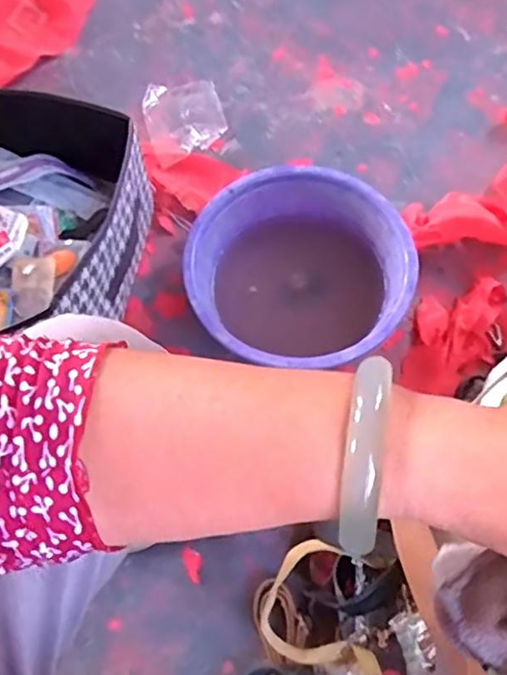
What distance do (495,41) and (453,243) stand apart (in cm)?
43.1

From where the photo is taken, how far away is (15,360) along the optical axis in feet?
0.843

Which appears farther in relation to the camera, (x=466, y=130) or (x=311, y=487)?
(x=466, y=130)

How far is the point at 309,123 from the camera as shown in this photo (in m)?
1.031

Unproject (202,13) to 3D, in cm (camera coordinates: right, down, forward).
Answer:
(-9.2, -58.5, 114.2)

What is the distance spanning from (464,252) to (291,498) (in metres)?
0.793

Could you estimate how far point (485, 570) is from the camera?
0.783 ft

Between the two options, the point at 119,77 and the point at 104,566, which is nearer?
the point at 104,566

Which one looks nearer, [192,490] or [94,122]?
[192,490]

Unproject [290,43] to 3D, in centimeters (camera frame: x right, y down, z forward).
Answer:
(6.6, -51.2, 109.7)

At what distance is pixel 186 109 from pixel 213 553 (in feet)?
2.287

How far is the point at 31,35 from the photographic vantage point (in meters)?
1.118

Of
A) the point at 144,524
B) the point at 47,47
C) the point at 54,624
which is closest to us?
the point at 144,524

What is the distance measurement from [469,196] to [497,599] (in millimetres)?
766

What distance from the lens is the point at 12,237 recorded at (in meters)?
0.866

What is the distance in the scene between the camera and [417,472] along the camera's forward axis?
0.210 meters

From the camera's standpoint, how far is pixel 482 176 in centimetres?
95.2

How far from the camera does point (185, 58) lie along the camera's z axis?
1.112 m

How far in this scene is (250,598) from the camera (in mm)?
736

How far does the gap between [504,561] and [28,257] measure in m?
0.761

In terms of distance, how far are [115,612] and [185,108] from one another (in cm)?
76.5

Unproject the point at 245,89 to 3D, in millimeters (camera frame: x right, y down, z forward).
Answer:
(-13, -422, 1070)

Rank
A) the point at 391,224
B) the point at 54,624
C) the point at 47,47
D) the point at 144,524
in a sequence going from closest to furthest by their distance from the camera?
the point at 144,524 < the point at 54,624 < the point at 391,224 < the point at 47,47
